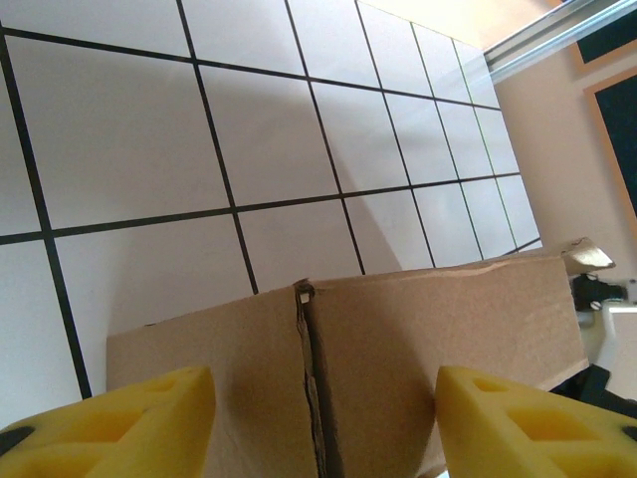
Could you estimate how far the cardboard panel at (398, 330) is from the camera? Report lengths in inches. A rough figure will do.
Answer: Its depth is about 4 inches.
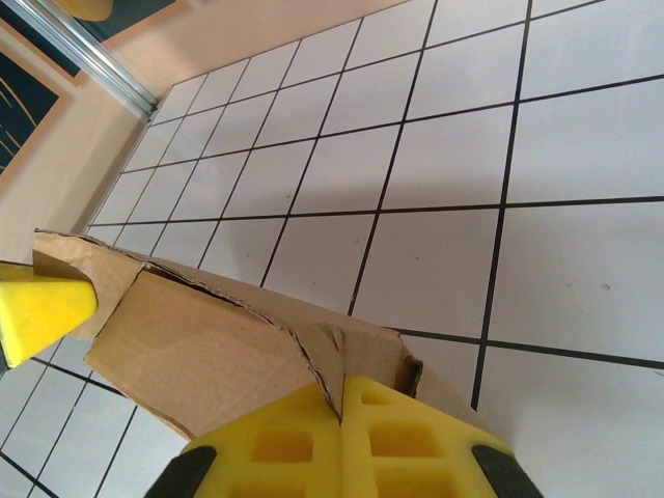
Could you estimate how far the box at (208, 353) is from the camera? Report lengths in inches. A rough figure will do.
Answer: Its depth is about 6 inches.
